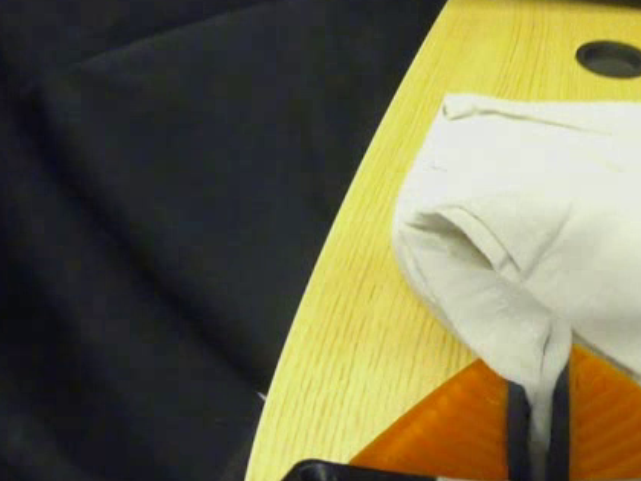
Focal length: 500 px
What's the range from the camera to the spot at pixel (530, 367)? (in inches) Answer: Depth: 4.8 inches.
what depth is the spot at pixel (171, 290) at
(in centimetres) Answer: About 43.8 centimetres from the camera.
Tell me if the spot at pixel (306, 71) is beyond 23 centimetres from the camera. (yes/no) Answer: Yes
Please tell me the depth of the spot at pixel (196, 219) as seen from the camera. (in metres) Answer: Roughly 0.433 metres.
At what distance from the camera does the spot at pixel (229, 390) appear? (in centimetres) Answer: Its depth is about 46.1 centimetres.
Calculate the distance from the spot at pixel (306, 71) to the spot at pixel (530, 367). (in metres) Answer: It comes to 0.356 metres.
